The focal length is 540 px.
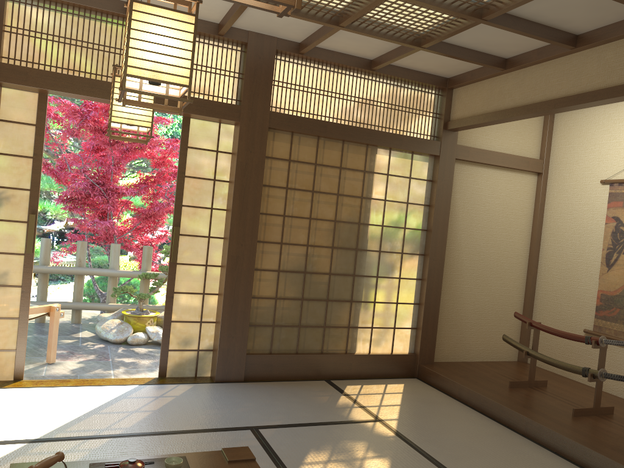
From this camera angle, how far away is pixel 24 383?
13.6 ft

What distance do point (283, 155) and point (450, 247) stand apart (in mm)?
2019

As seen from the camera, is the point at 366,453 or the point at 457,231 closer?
the point at 366,453

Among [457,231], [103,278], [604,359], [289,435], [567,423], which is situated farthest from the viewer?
[103,278]

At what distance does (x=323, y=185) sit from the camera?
4.99m

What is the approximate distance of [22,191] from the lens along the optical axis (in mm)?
4149

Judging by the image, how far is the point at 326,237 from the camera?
5037mm

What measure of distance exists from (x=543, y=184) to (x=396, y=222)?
1.85 m

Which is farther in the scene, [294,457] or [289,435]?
[289,435]

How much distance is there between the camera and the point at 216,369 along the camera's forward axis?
15.1 feet

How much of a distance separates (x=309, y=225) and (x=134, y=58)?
3279 millimetres

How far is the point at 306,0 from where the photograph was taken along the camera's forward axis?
3692 mm

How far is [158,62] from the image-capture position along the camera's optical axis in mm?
1792

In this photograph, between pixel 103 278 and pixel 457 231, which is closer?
pixel 457 231

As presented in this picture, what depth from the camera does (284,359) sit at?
4.90 meters

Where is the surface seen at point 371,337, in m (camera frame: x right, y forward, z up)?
(0.58, 5.28, -1.01)

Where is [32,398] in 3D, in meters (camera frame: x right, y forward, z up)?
(-1.99, 3.84, -1.17)

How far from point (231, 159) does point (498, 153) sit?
9.21 ft

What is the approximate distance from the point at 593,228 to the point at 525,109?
1.70 metres

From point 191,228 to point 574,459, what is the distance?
3.39 meters

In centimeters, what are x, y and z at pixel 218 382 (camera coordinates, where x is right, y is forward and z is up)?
(-80, 459, -127)

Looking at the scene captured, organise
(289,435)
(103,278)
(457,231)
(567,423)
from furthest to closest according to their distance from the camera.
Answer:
(103,278)
(457,231)
(567,423)
(289,435)

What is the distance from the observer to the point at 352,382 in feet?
16.4
